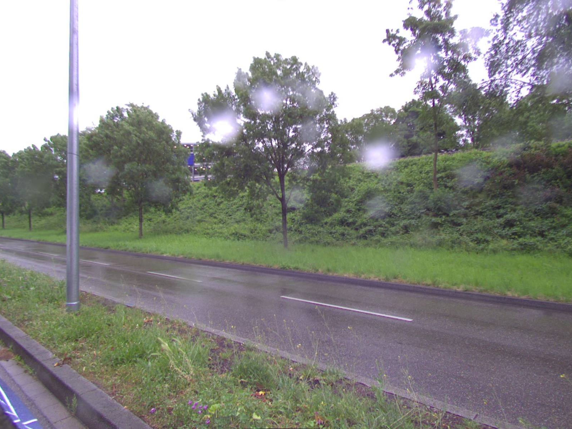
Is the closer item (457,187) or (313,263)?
(313,263)

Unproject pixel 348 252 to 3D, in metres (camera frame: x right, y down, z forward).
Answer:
(2.75, 1.63, 15.86)

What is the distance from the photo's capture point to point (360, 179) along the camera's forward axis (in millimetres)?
25799

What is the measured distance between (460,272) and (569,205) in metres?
9.02

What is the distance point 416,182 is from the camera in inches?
873

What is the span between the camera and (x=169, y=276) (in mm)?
10943

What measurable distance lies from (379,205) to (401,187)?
1941 mm

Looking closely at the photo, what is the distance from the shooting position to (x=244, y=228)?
2540 centimetres

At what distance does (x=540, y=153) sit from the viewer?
18349 mm

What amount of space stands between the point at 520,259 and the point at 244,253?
36.3 feet

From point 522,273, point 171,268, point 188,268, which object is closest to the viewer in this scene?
point 522,273

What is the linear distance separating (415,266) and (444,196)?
8.96 meters

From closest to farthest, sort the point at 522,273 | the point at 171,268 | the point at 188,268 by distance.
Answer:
the point at 522,273 < the point at 188,268 < the point at 171,268

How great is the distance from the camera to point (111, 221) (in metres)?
42.7

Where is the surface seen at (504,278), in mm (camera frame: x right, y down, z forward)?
(5257, 1493, 8609)

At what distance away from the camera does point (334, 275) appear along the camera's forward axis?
1092 centimetres

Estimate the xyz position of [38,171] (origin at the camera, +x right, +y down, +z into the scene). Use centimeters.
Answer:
(-2532, -424, 3624)

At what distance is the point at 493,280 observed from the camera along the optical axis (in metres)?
8.78

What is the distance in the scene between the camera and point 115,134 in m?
25.1

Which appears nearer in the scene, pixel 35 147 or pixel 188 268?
pixel 188 268

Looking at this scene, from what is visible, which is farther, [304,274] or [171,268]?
[171,268]

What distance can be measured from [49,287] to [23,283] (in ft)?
1.75

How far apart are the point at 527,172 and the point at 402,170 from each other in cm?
766
